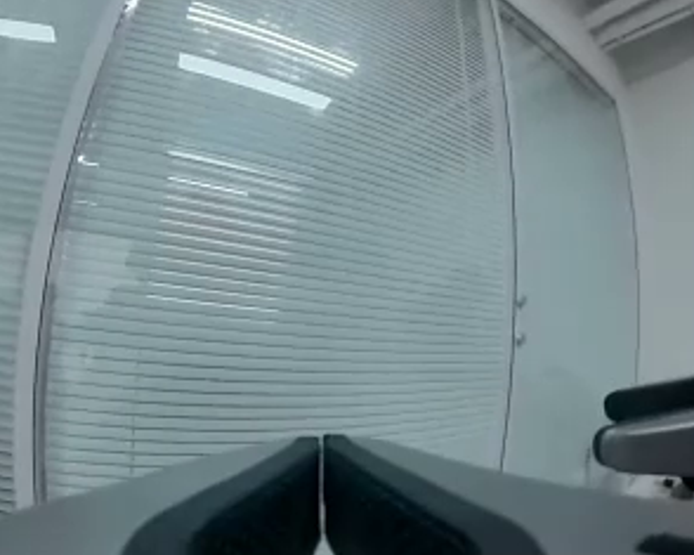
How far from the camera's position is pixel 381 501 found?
0.259 feet

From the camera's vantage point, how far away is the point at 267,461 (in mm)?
86

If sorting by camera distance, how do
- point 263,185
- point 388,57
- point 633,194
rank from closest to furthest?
point 263,185, point 388,57, point 633,194

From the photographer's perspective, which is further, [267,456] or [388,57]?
[388,57]

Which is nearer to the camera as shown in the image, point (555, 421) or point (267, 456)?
point (267, 456)

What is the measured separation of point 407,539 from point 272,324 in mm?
471

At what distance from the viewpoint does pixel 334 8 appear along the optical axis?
60.8 cm

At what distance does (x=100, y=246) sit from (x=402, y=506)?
0.483 m

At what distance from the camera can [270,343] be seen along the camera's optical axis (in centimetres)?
52.2

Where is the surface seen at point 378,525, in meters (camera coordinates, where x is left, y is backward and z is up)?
(-0.009, -0.080, -0.063)

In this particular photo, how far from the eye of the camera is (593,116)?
1153 mm

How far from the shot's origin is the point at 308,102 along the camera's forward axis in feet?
1.870

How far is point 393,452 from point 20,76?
2.021 ft

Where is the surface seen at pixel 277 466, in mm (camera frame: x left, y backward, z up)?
(17, -85, -49)

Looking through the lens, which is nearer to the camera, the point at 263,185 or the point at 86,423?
the point at 86,423

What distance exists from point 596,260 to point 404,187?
805 millimetres

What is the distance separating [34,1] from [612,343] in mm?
1698

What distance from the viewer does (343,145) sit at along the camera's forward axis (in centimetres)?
60.1

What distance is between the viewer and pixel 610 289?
108.8 centimetres

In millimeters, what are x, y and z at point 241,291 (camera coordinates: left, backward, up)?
(153, -505, -21)

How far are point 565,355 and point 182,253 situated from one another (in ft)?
3.230

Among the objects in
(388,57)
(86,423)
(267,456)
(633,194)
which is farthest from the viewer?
(633,194)

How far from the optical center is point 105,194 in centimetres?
41.0
